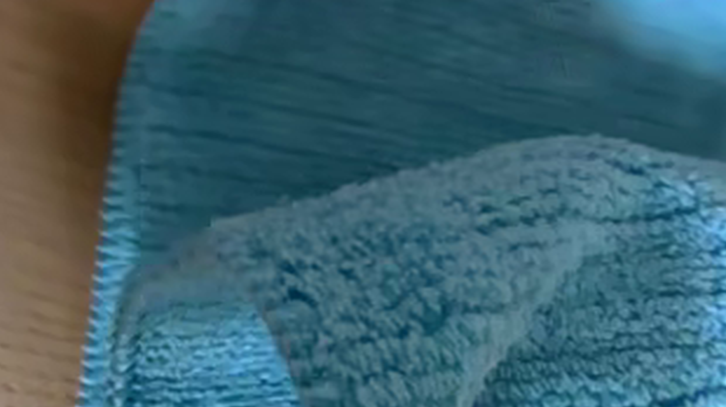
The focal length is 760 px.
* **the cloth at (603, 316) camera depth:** 128 millimeters
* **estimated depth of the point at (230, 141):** 142 millimeters
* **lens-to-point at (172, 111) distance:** 137 millimeters
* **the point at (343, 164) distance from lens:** 151 millimeters
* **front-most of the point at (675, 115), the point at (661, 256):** the point at (661, 256)
